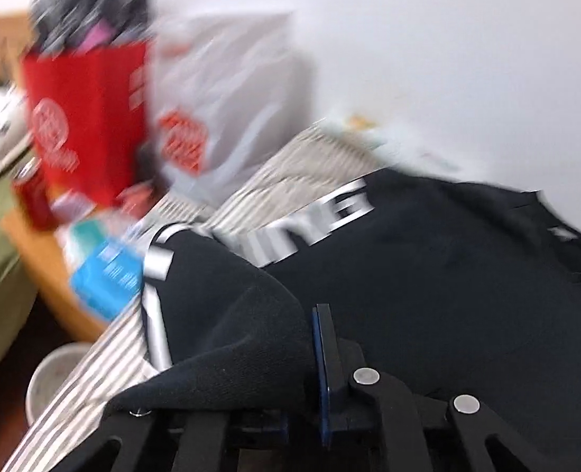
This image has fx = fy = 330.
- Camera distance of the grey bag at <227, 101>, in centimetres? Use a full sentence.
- Relative to the camera, the grey bag at <227, 101> sits at a depth of 39.1 cm.
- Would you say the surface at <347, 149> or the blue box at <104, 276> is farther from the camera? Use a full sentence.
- Measured from the camera, the farther of the surface at <347, 149> and the blue box at <104, 276> is the surface at <347, 149>.
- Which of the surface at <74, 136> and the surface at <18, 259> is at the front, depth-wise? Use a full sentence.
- Of the surface at <74, 136> and the surface at <18, 259>, the shallower in depth is the surface at <74, 136>.
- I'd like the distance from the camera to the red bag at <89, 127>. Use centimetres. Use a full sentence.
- The camera is separated from the red bag at <89, 127> by 38.1 cm.
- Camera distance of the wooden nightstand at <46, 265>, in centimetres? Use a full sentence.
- The estimated depth of the wooden nightstand at <46, 265> from the camera is 38.8 cm.
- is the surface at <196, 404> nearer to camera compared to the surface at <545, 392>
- Yep.
